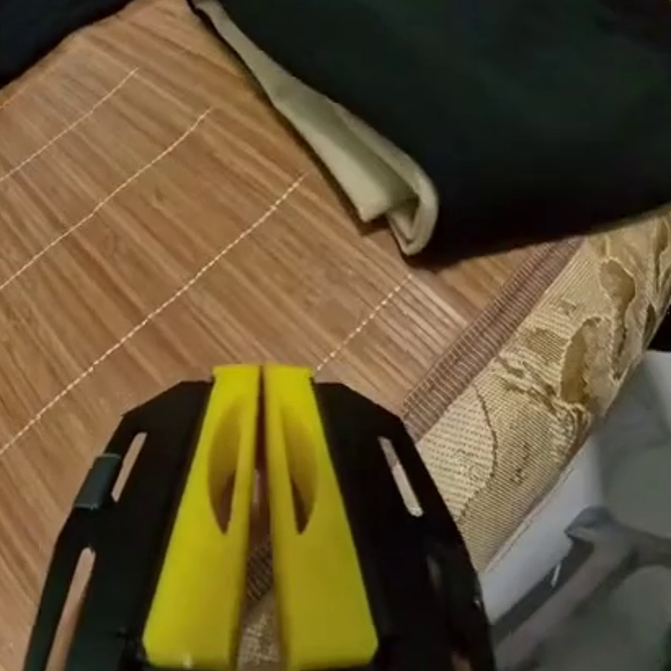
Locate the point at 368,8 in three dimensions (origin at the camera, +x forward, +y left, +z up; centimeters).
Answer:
(19.2, -2.1, 15.5)

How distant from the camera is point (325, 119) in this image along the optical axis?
0.696 feet

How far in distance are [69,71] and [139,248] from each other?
0.17 meters

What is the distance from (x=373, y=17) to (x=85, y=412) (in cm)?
22.1

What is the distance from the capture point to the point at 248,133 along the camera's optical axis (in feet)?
0.76

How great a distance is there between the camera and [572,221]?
0.700 feet

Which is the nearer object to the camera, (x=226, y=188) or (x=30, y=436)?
(x=30, y=436)

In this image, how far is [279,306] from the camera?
0.649 feet

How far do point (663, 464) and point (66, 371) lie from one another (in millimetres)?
1050

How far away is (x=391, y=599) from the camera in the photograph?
0.07 meters

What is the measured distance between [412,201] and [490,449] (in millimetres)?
110

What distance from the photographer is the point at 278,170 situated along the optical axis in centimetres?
22.4

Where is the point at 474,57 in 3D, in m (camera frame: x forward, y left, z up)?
(0.195, -0.069, 0.130)

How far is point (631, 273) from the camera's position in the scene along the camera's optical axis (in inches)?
8.94

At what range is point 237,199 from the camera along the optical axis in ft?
0.71

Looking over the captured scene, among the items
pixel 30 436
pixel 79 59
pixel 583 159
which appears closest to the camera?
pixel 30 436

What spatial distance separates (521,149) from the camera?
0.19m

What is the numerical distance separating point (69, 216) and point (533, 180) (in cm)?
22.3

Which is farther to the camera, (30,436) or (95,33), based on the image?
(95,33)

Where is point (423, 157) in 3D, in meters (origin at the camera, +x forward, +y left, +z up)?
(0.178, -0.036, 0.071)

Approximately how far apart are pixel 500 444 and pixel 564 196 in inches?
4.56

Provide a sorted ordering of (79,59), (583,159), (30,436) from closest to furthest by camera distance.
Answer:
(30,436) → (583,159) → (79,59)
